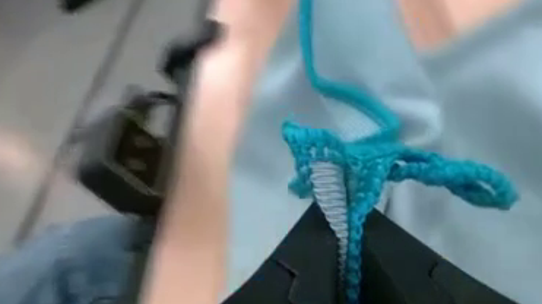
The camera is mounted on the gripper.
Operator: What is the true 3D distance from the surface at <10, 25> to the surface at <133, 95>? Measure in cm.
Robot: approx. 496.2 cm
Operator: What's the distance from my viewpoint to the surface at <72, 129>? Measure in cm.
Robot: approx. 242.5 cm
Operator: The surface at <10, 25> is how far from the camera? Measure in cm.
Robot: approx. 451.6 cm
